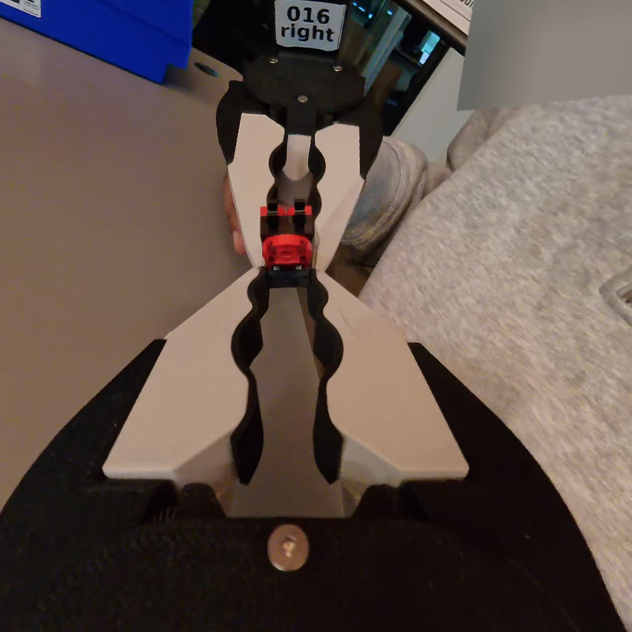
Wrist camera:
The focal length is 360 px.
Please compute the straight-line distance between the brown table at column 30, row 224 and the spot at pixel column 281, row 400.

The Euclidean distance from the brown table at column 30, row 224 to the spot at pixel column 281, row 400 measures 170 mm.

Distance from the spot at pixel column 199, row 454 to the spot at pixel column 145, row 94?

From the spot at pixel column 145, row 94 to the spot at pixel column 199, row 454 it is 414 mm.

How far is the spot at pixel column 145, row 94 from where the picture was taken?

The range from the camera to the spot at pixel column 145, row 94 is 352 mm.

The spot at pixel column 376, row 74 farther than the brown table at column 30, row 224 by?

Relative to the camera, the spot at pixel column 376, row 74 is deeper than the brown table at column 30, row 224 by 3327 mm.

